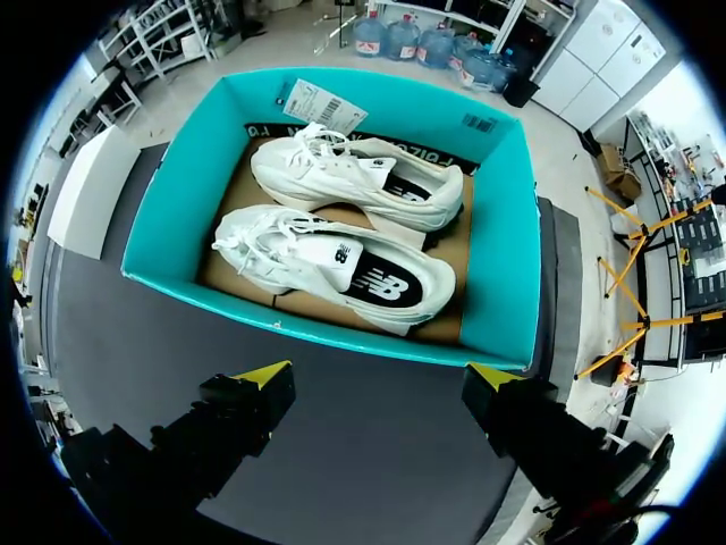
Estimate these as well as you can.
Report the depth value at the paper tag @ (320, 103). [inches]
9.8 in
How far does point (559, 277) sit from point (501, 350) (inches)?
10.6 in
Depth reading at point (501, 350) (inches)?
8.1 in
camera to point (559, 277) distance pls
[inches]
13.8 in
